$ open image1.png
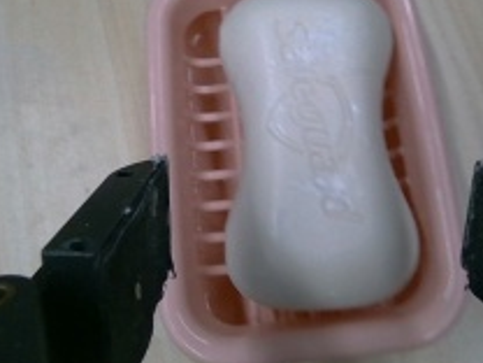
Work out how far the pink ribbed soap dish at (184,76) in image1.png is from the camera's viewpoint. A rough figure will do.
About 0.15m.
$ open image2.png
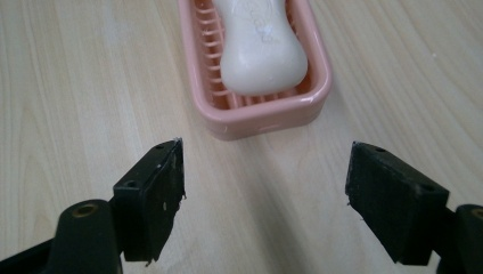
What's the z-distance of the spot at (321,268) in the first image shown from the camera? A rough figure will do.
About 0.12m.
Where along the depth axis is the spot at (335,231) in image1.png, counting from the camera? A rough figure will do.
About 0.12m.
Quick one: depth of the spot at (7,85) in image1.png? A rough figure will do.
About 0.19m.
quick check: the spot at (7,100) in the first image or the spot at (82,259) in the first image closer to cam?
The spot at (82,259) in the first image.
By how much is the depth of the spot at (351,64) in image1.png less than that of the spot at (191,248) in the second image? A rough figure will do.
0.02m.
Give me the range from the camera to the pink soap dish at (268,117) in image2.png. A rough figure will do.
About 0.14m.
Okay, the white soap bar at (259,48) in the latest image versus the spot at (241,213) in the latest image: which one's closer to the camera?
The white soap bar at (259,48) in the latest image.
